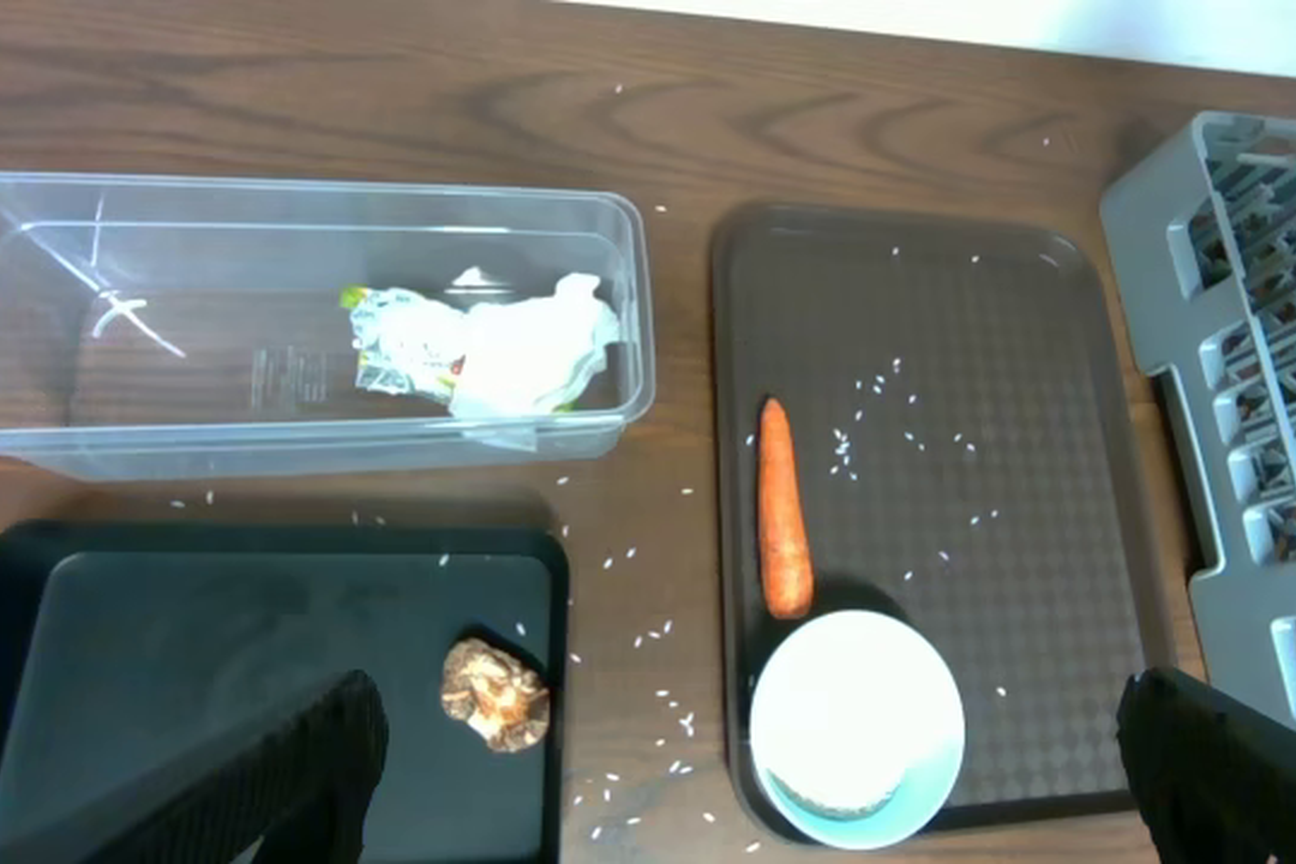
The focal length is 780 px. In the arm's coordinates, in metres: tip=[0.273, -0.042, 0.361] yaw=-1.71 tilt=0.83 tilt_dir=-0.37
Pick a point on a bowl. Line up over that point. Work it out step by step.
Bowl: pixel (855, 699)
Going straight down, the gripper lands at: (594, 711)
Gap right in the image ~ 0.145 m
Gap up in the image ~ 0.007 m
Image right, in the arm's axes = (cos(yaw), sin(yaw)) = (cos(-1.71), sin(-1.71)) = (-0.139, -0.990)
Image up, in the arm's axes = (-sin(yaw), cos(yaw)) = (0.990, -0.139)
Move = gap right * image right + gap up * image up = 0.145 * (-0.139, -0.990) + 0.007 * (0.990, -0.139) = (-0.013, -0.145) m
Goal = tip + move = (0.273, -0.042) + (-0.013, -0.145) = (0.260, -0.187) m
Distance to move = sqrt((-0.013)**2 + (-0.145)**2) = 0.146 m
Lined up to begin with (within 0.02 m)? 0.146 >= 0.02, so no
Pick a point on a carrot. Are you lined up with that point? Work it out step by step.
Carrot: pixel (781, 514)
Going straight down, the gripper lands at: (594, 711)
Gap right in the image ~ 0.100 m
Gap up in the image ~ 0.112 m
Image right, in the arm's axes = (cos(yaw), sin(yaw)) = (cos(-1.71), sin(-1.71)) = (-0.139, -0.990)
Image up, in the arm's axes = (-sin(yaw), cos(yaw)) = (0.990, -0.139)
Move = gap right * image right + gap up * image up = 0.100 * (-0.139, -0.990) + 0.112 * (0.990, -0.139) = (0.097, -0.115) m
Goal = tip + move = (0.273, -0.042) + (0.097, -0.115) = (0.370, -0.157) m
Distance to move = sqrt(0.097**2 + (-0.115)**2) = 0.150 m
Lined up (within 0.02 m)? 0.150 >= 0.02, so no
